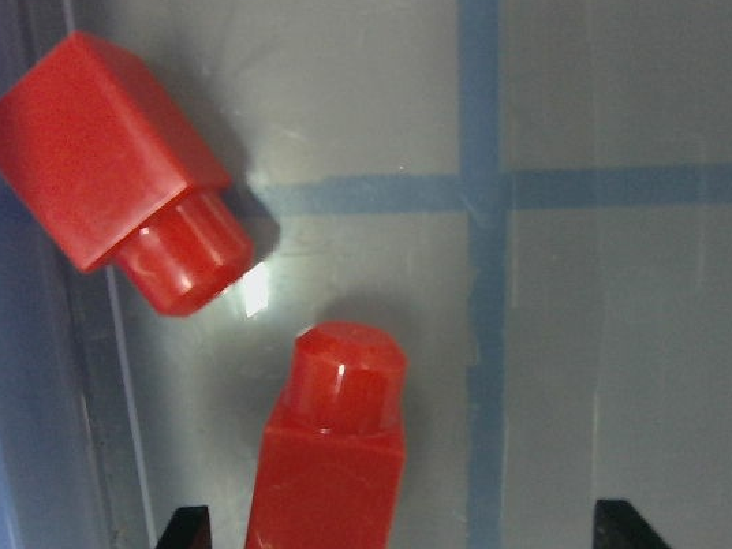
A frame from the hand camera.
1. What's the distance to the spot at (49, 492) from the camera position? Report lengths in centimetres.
15.6cm
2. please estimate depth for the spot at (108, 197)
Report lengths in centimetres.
12.6cm
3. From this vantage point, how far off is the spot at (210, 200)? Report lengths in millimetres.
137mm
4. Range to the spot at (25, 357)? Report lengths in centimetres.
15.1cm
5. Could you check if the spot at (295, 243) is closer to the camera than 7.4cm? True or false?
false
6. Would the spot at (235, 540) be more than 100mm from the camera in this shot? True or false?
true
